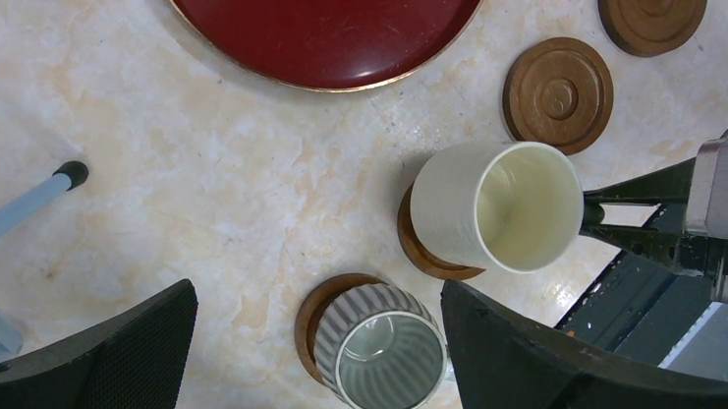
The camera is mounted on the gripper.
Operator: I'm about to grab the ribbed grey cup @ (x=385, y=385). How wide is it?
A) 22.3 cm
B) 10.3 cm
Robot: B
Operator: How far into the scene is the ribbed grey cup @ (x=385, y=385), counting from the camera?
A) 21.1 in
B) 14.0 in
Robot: B
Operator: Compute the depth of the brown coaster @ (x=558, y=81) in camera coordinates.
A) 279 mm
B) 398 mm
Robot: B
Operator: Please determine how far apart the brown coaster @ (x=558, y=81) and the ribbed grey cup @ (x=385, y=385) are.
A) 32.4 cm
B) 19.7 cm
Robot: A
